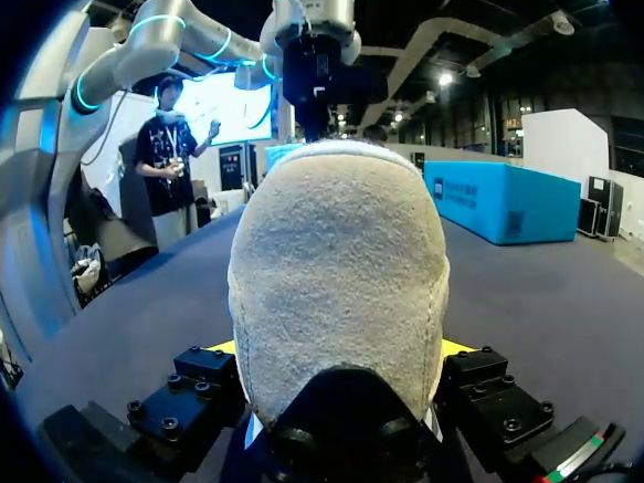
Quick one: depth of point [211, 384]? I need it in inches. 2.6 in
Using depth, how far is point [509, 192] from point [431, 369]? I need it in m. 0.378 m
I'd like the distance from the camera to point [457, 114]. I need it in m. 5.030 m
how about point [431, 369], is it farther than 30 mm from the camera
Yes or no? yes
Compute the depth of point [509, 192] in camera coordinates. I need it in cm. 28.6 cm
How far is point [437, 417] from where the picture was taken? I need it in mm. 66 mm
